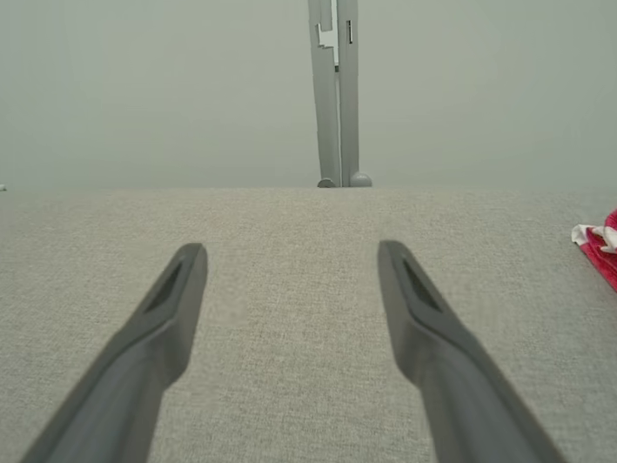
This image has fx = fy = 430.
Q1. How much distance separates the camera from the surface at 464,446? Measure in m. Roughly is fine. Number only.
A1. 0.06

Q2. Distance to the surface at 257,42 exceeds distance to the surface at 567,246 by how much? Measure in m. Roughly is fine. Number only.
A2. 0.36

Q3. is the camera less than 2 m away from the surface at 562,101
A3. yep

Q4. The surface at 456,103 is how far from the camera? Measure in m. Roughly is fine. Number only.
A4. 0.72

Q5. What is the distance between the camera and the surface at 533,225? Measure in m. Roughly is fine. Number only.
A5. 0.37

Q6. Roughly how far is the surface at 533,225 from the surface at 456,103 in the actual scene? Measure in m. Roughly is fine. Number only.
A6. 0.41

Q7. Distance of the surface at 562,101 relative to the surface at 257,42? Measure in m. Roughly is fine. Number only.
A7. 0.50

Q8. is the surface at 222,152 closer than 2 m to the camera
A8. yep

